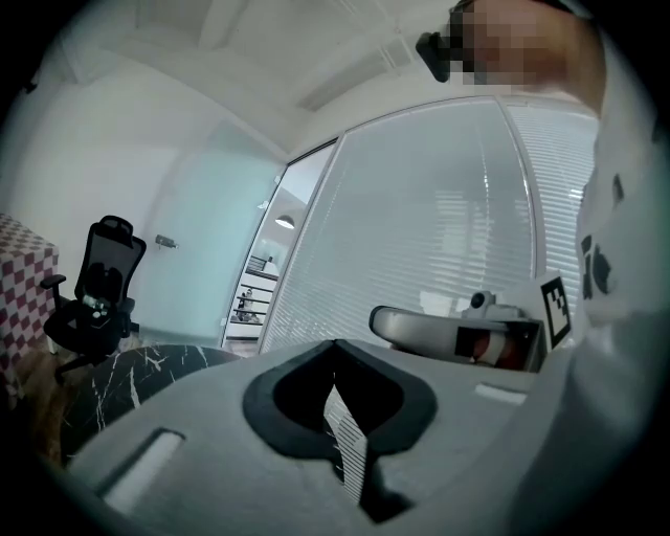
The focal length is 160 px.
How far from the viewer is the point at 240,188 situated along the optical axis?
148.2 cm

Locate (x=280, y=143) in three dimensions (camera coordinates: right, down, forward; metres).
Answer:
(-0.684, -1.562, 1.660)

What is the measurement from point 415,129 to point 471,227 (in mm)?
678

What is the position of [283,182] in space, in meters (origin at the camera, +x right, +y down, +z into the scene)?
(-0.661, -1.094, 1.873)

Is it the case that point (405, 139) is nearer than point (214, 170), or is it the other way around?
point (405, 139)

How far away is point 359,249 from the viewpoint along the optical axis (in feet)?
2.224

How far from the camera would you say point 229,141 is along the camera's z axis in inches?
48.98

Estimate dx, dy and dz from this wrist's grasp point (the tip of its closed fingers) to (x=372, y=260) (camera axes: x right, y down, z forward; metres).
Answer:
(0.147, -0.077, 0.516)

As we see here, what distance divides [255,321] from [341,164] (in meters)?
2.317

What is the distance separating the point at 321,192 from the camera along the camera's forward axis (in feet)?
3.247

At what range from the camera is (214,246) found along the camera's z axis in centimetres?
141.0

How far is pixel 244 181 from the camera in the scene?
1496 mm

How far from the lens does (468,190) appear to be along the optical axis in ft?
1.442

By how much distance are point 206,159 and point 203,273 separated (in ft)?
3.852

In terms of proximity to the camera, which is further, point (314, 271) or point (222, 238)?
point (222, 238)

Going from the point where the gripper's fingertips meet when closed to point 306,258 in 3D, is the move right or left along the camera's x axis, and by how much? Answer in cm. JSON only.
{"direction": "left", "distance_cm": 16.5}

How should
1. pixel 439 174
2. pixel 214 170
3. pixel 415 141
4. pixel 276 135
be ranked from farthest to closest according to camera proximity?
pixel 276 135
pixel 214 170
pixel 415 141
pixel 439 174

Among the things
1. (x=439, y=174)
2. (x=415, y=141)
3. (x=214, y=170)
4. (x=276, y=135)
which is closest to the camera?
(x=439, y=174)

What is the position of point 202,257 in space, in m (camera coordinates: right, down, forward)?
(-1.337, -0.092, 1.337)

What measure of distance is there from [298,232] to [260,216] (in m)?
1.056

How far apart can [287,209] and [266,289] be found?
1.244 metres

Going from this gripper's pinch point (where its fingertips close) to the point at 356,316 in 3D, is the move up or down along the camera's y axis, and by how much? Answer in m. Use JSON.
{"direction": "down", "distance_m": 0.145}

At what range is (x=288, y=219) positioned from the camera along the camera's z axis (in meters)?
2.286

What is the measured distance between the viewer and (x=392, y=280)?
21.72 inches

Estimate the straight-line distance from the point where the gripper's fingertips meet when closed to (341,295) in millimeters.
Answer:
563

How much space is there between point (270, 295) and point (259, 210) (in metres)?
1.279
